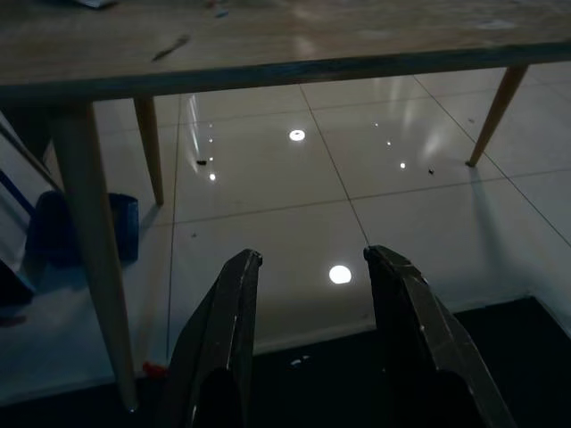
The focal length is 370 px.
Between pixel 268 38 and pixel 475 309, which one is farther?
pixel 475 309

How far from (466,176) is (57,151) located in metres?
1.24

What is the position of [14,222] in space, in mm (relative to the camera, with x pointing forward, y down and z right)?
(938, 28, -707)

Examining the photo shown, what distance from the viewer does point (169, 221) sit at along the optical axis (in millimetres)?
1161

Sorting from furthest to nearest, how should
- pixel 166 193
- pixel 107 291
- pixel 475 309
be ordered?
pixel 166 193
pixel 475 309
pixel 107 291

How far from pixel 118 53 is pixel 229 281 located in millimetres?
306

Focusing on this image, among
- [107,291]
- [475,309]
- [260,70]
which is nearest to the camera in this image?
[260,70]

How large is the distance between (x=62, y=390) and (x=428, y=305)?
0.98 metres

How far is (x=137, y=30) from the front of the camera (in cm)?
34.6

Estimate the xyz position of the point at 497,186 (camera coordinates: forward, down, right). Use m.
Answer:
(1.246, -0.086, 0.718)

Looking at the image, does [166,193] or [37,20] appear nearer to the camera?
[37,20]

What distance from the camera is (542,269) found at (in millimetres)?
1003

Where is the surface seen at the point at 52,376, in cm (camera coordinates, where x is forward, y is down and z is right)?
(82.7, 37.7, -53.8)

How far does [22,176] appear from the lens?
0.99m

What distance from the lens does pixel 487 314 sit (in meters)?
0.91

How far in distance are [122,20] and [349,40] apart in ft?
0.75

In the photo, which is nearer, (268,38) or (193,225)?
(268,38)

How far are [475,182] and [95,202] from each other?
47.42 inches

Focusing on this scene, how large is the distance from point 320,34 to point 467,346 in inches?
12.59

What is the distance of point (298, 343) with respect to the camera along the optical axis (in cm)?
86.9

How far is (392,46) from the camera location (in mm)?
305

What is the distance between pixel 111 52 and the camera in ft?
1.04

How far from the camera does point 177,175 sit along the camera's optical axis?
4.310 feet
